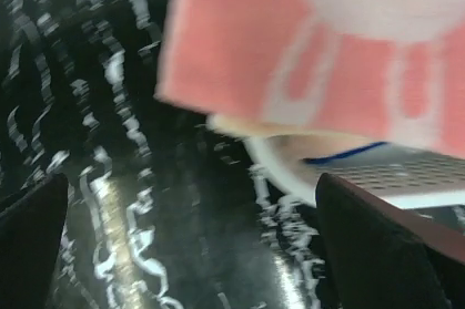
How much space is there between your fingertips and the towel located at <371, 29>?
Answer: Approx. 17.2 cm
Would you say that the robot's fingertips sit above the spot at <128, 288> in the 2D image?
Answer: Yes
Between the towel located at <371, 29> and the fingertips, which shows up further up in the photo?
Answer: The towel located at <371, 29>
